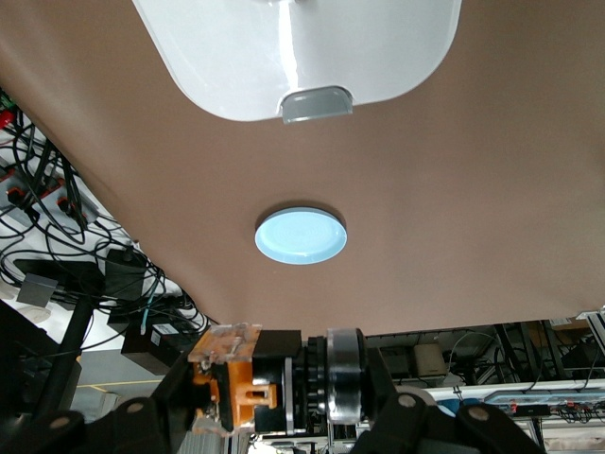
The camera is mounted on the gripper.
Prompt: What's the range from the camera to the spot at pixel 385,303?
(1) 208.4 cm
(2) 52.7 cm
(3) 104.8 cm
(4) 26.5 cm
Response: (3)

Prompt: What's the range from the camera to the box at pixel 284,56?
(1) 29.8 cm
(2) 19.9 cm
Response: (1)

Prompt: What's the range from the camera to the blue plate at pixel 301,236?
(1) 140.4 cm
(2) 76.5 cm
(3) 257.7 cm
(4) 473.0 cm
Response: (2)

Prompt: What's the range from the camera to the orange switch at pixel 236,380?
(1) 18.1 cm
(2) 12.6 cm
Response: (2)

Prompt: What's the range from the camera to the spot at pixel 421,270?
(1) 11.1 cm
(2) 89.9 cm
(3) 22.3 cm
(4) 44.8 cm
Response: (2)

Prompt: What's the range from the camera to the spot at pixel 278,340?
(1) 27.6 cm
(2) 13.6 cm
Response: (2)

